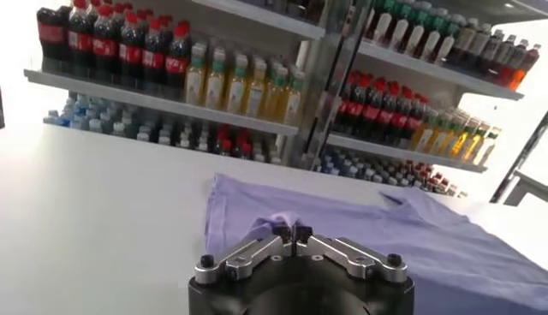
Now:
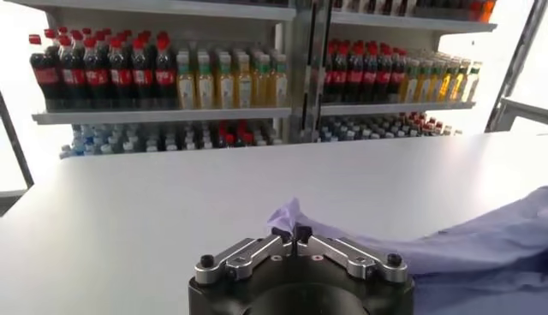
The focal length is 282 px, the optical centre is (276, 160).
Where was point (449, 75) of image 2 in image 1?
[465, 134]
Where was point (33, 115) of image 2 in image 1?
[26, 71]
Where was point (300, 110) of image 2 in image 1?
[307, 133]
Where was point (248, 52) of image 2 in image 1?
[267, 61]
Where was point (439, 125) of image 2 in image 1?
[445, 182]
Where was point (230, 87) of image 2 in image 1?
[240, 92]
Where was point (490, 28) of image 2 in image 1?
[516, 97]
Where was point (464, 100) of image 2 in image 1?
[476, 163]
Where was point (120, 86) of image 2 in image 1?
[126, 62]
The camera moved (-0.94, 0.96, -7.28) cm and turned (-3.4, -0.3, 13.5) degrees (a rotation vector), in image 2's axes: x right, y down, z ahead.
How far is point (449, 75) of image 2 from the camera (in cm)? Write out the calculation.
In image 1: (465, 134)
Lens distortion: small
Corrected for the turn = (465, 134) rotated by (3.4, 0.3, -13.5) degrees = (456, 73)
Disparity in x = 456 - 449 = 7 px, too small to triangulate
Depth ≈ 131.1 cm
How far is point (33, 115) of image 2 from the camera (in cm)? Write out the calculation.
In image 1: (26, 71)
Lens distortion: small
Corrected for the turn = (26, 71) rotated by (3.4, 0.3, -13.5) degrees = (9, 115)
Disparity in x = 9 - 33 = -24 px
Pixels from centre = 9 - 276 = -267 px
Depth = (focal length · move right - pixels from centre · move ahead) / disparity = (282 · (-0.94) - (-267) · (-7.28)) / (-24) = (-265.08 - 1943.76) / (-24) = -2208.84 / (-24) = 92.0 cm
